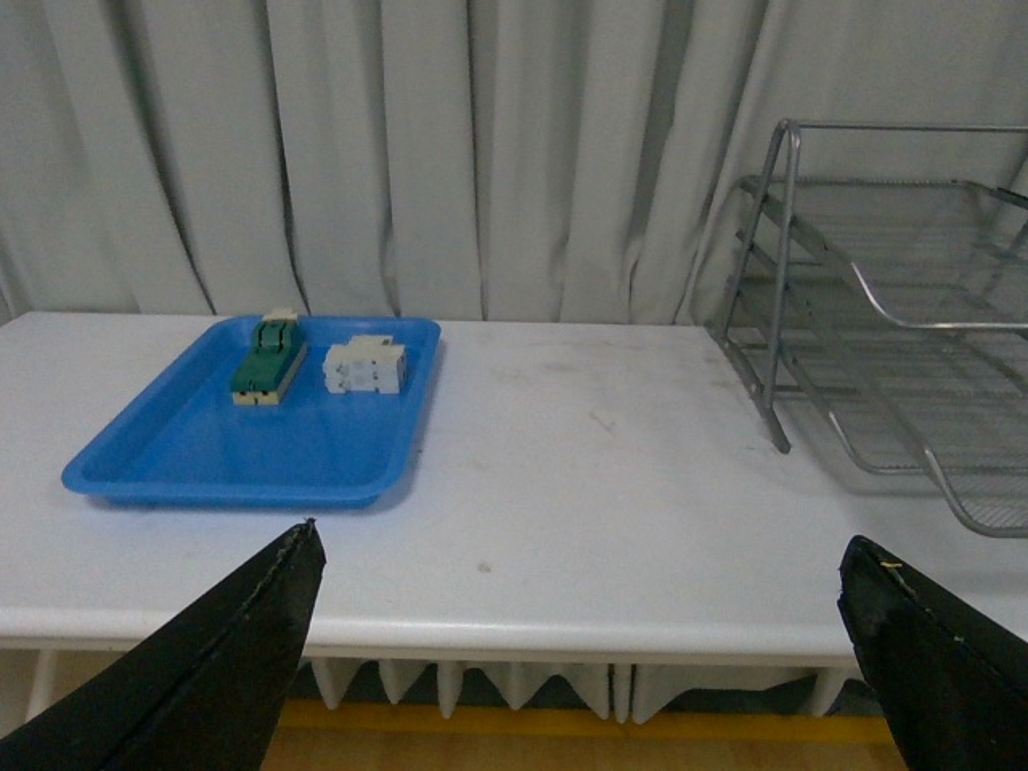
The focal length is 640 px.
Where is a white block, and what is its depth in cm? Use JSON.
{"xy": [363, 363], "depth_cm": 62.0}
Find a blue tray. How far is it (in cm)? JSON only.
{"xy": [193, 460], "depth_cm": 54.6}
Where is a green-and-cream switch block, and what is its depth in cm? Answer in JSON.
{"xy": [269, 357], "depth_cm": 64.6}
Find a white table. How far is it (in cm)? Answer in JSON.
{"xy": [561, 482], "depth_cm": 52.7}
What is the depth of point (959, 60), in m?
0.614
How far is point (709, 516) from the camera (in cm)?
49.5
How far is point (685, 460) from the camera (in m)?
0.555
